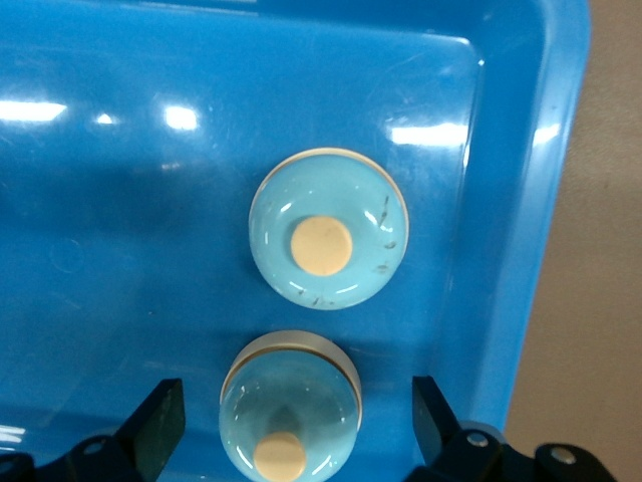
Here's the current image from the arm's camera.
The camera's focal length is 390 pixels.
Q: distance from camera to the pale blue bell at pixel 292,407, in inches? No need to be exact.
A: 6
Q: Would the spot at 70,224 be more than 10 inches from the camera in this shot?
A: no
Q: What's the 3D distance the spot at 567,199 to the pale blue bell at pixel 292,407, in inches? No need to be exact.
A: 6
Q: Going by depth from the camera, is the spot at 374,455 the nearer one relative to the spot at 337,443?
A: no
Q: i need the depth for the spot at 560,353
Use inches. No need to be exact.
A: 7
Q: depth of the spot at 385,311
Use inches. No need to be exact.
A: 7
